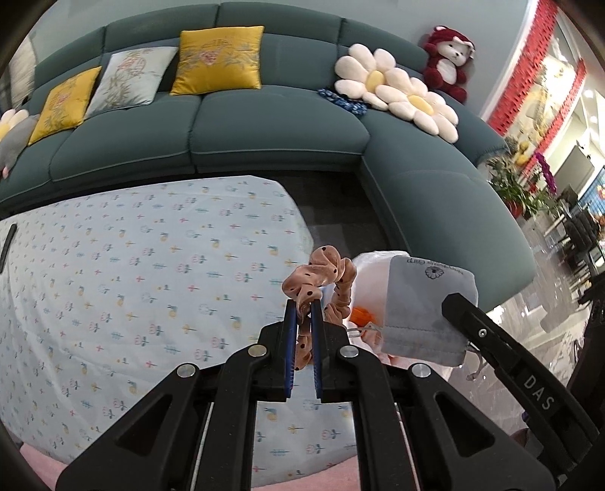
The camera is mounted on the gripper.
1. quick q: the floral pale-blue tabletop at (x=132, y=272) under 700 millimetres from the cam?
yes
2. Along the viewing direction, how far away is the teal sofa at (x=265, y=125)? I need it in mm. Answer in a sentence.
By my estimate, the teal sofa at (x=265, y=125) is 752 millimetres from the camera.
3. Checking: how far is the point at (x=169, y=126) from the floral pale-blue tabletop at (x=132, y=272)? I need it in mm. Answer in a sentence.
distance from the point at (x=169, y=126) to the floral pale-blue tabletop at (x=132, y=272) is roughly 635 millimetres
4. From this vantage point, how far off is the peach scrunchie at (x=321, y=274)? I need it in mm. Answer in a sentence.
From the viewpoint of this photo, the peach scrunchie at (x=321, y=274) is 132 millimetres away.
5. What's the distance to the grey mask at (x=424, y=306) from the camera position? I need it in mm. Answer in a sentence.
Relative to the camera, the grey mask at (x=424, y=306) sits at a depth of 144 millimetres.
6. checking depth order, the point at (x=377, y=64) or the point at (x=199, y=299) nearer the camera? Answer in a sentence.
Of the two, the point at (x=377, y=64) and the point at (x=199, y=299), the one nearest the camera is the point at (x=199, y=299).
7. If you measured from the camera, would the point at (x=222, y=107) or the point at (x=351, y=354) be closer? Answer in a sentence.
Of the two, the point at (x=222, y=107) and the point at (x=351, y=354), the one nearest the camera is the point at (x=351, y=354).
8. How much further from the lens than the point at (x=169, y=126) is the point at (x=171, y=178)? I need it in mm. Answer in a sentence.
The depth of the point at (x=171, y=178) exceeds that of the point at (x=169, y=126) by 138 millimetres.
